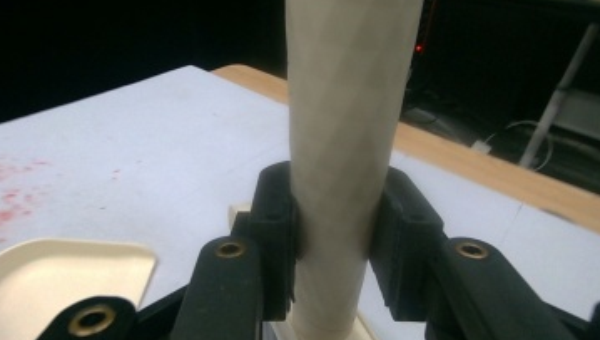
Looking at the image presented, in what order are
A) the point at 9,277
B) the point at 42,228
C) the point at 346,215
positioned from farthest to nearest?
the point at 42,228
the point at 9,277
the point at 346,215

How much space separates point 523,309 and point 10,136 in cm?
51.3

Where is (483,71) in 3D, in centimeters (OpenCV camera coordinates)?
(81.2, -43.4, 161.0)

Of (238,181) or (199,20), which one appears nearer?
(238,181)

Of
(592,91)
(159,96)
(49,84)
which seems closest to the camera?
(159,96)

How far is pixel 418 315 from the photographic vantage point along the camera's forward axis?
0.081m

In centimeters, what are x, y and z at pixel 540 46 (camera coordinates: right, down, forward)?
(90.5, -46.4, 137.0)

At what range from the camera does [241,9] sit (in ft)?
4.040

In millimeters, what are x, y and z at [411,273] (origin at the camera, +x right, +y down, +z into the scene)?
(24, 22, 78)

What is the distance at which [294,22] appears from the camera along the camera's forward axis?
0.209 ft

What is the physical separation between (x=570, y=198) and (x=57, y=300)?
472 millimetres

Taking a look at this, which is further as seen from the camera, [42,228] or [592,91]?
[592,91]

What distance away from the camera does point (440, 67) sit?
1.823 metres

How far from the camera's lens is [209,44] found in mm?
1168

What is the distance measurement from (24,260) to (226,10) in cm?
108.3

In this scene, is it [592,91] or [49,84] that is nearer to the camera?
[49,84]

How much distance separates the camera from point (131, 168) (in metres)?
0.366

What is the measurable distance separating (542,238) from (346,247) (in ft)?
0.955

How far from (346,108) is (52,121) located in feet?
1.605

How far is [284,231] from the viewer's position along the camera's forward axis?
76mm

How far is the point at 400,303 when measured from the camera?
0.261 feet

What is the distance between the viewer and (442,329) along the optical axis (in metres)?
0.071

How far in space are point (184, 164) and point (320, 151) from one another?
0.324 m
